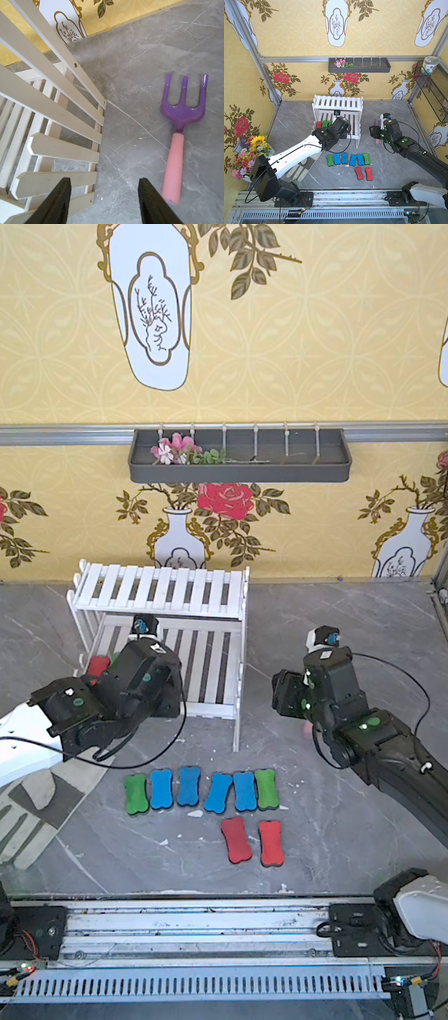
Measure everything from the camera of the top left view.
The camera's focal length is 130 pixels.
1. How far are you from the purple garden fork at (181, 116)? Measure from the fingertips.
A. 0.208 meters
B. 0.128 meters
A. 0.208 meters
